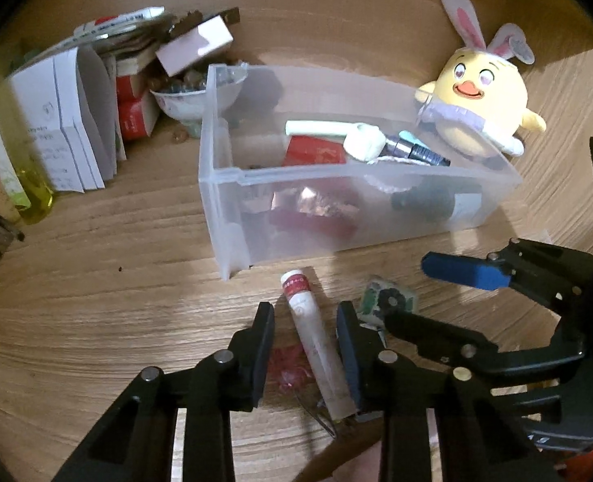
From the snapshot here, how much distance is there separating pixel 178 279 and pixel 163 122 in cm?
21.0

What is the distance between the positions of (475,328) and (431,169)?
0.12 meters

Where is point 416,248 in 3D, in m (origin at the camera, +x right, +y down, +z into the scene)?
(0.094, 0.006, 0.181)

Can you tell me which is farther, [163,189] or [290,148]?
[290,148]

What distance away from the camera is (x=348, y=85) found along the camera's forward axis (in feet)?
0.70

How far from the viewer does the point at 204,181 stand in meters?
0.08

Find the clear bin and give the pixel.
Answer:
(347, 211)

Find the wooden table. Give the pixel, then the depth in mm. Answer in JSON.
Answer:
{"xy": [103, 309], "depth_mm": 118}

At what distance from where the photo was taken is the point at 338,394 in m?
0.10

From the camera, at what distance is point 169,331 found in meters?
0.12

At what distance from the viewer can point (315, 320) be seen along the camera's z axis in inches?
4.81

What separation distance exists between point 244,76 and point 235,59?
0.11 metres

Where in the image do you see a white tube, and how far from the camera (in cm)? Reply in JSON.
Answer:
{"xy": [316, 345], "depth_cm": 11.5}

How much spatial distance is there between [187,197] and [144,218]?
0.122ft

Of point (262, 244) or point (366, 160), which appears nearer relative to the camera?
point (262, 244)

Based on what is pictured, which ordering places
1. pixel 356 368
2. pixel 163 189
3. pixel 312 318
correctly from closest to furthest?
1. pixel 356 368
2. pixel 312 318
3. pixel 163 189

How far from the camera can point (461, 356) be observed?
80 mm

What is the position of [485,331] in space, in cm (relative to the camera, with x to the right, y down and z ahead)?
(14.6, 6.9, 14.2)

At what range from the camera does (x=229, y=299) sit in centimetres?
13.8

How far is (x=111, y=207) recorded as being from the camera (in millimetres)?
163
